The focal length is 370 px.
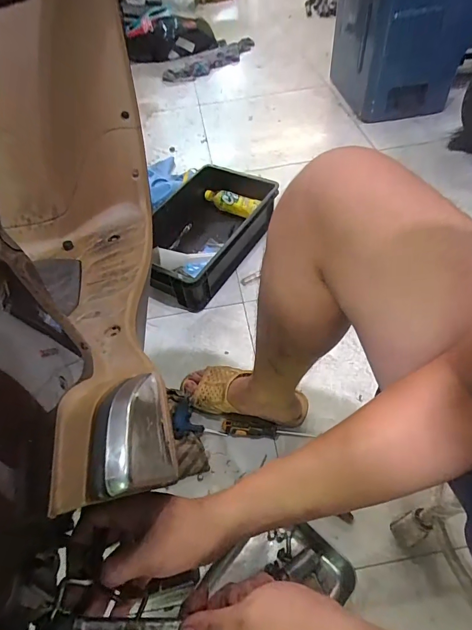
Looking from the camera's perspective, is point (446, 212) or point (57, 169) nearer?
point (446, 212)

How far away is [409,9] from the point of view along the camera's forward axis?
104.2 cm

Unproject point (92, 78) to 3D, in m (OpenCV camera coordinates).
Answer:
(-0.242, -0.398, 0.629)

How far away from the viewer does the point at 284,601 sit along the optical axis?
284 mm

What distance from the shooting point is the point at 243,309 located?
38.25 inches

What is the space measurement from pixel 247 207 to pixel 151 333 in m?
0.51

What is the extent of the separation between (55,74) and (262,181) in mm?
685

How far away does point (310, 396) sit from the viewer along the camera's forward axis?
816mm

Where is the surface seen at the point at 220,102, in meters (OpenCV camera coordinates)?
(-0.078, -1.075, 1.888)

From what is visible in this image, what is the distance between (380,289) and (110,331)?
1.112 ft

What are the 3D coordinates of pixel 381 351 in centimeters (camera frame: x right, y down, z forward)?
(15.1, 3.8, 38.9)

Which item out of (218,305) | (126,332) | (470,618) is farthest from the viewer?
(218,305)

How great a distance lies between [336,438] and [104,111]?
666 mm

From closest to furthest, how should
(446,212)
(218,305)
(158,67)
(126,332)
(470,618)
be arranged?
1. (446,212)
2. (126,332)
3. (470,618)
4. (218,305)
5. (158,67)

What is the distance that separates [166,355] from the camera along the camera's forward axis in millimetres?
903

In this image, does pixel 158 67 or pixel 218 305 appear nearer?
pixel 218 305

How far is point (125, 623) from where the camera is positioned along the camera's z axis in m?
0.31

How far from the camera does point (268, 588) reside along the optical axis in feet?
0.97

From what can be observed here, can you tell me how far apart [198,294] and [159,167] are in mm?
738

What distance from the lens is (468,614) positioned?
22.38 inches

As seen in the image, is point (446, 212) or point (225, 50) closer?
point (446, 212)

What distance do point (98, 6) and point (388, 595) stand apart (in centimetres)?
101.6

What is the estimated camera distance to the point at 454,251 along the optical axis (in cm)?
33.8
